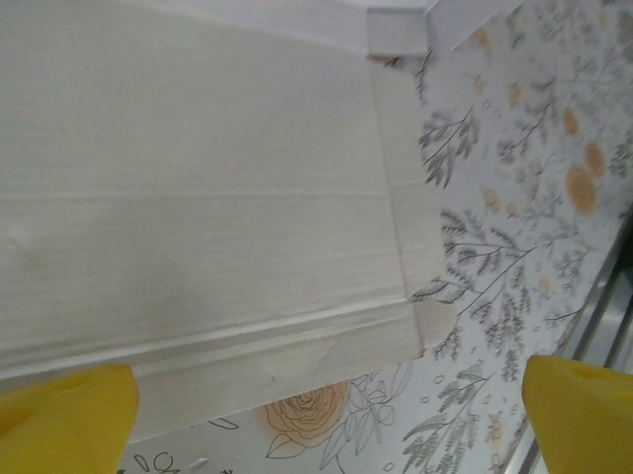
> Check: the paper box at (197, 168) nearer than 100 mm to camera? True or false?
false
> Say how far the paper box at (197, 168) is from the surface at (240, 328).
65 mm
> So which is further, the surface at (192, 180) or the surface at (459, 400)?
the surface at (459, 400)
> Of the surface at (216, 100) and the surface at (531, 447), which has the smaller depth?
the surface at (216, 100)
> Is it the surface at (240, 328) or the surface at (526, 353) that's closer to the camera?
the surface at (240, 328)
> How far do you reckon the surface at (236, 400) is from the surface at (192, 180)?
85 mm
